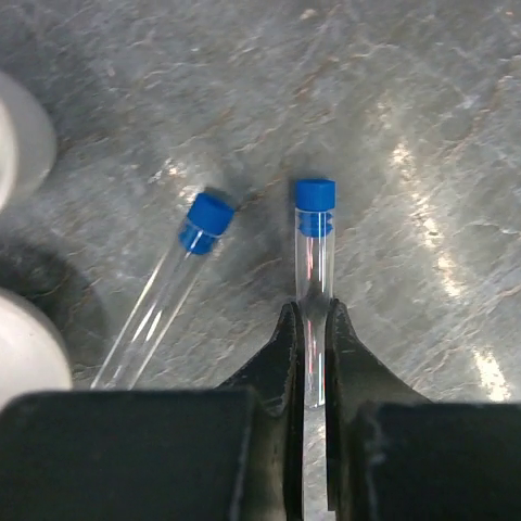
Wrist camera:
Input: If the image were rotated 180 degrees, which side of the blue cap at (315, 194) would the blue-capped tube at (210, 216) be on, right or left?
Output: right
Input: From the camera's view, would pushing the blue cap at (315, 194) on its right side make it slide toward the blue-capped tube?
Output: yes
